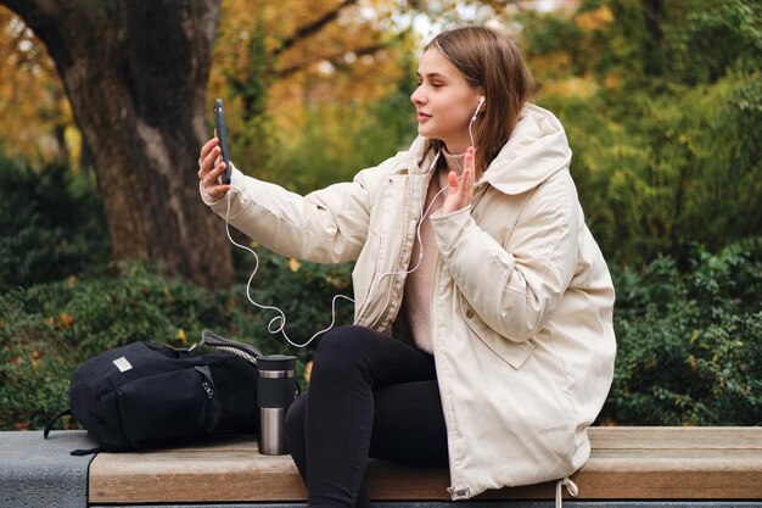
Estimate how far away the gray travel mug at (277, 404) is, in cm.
310.1
